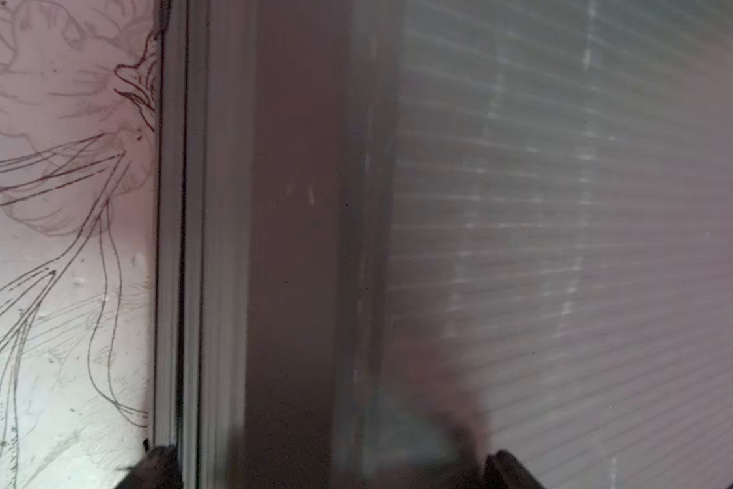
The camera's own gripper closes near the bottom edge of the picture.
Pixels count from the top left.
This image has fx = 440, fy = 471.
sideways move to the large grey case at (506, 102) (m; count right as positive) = 0.034
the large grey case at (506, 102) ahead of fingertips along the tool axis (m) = 0.025
